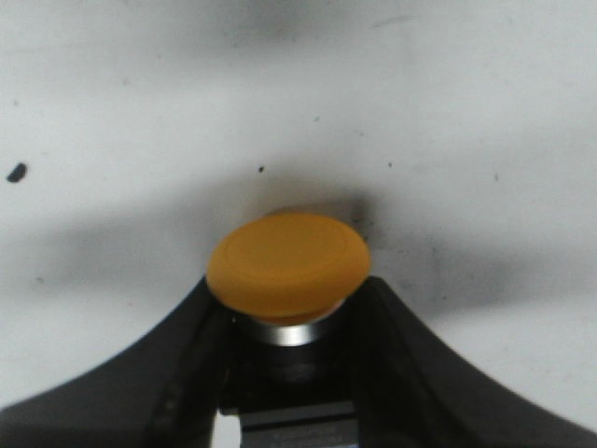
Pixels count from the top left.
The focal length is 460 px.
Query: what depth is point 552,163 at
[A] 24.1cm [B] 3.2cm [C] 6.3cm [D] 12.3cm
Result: D
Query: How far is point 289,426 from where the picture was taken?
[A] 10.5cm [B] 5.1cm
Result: A
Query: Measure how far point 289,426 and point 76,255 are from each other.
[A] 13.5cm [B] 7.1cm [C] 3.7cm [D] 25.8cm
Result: B
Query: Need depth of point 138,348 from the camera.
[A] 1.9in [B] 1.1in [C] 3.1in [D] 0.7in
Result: C
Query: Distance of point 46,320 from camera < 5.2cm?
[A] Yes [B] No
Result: B
